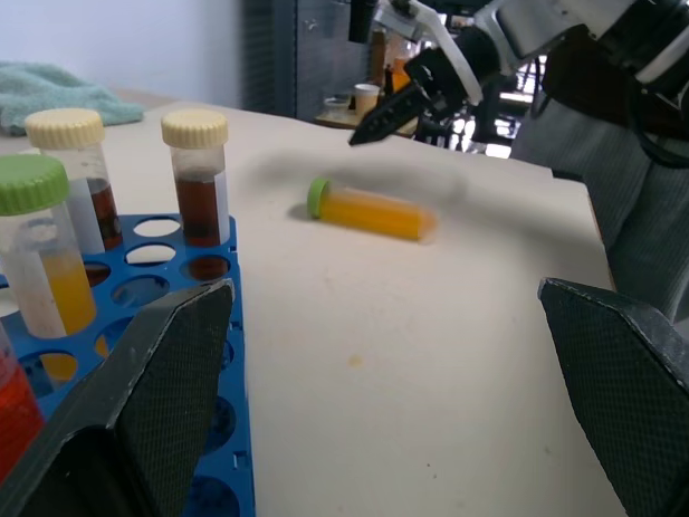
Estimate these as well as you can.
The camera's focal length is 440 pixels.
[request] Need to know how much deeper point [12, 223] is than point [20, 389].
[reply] 24 mm
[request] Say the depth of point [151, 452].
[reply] 63 mm
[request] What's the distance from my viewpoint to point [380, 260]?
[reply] 342 mm
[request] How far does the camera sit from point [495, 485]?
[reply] 194 mm
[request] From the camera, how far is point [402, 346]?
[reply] 265 mm
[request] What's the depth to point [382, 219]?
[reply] 377 mm
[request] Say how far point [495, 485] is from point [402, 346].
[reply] 91 mm
